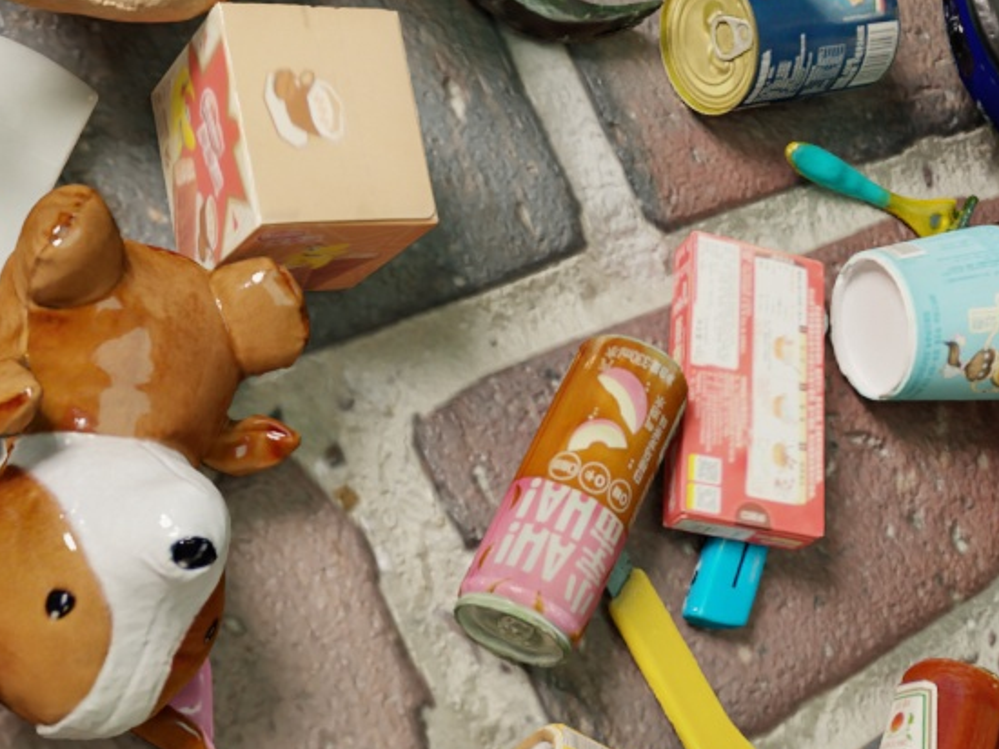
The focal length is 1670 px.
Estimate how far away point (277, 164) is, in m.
0.65
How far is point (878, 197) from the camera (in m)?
0.91
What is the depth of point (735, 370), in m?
0.81
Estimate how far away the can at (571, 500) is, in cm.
74.7
